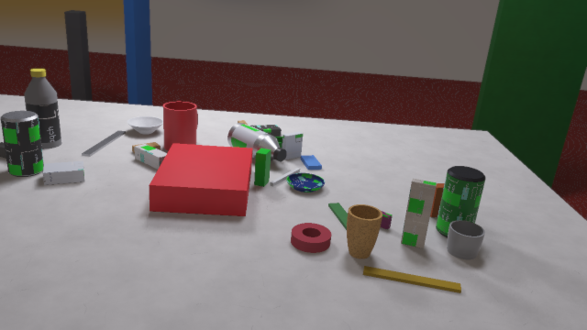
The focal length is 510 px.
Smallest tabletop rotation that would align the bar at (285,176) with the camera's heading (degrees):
31
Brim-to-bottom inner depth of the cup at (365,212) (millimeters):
75
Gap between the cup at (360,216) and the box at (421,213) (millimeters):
60
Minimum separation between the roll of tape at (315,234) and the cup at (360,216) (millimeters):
28
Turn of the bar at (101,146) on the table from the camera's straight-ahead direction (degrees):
7
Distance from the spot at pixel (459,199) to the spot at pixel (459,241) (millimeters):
80
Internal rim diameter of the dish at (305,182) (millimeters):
78
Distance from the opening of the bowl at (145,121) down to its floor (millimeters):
26
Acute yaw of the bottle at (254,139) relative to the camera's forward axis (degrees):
45
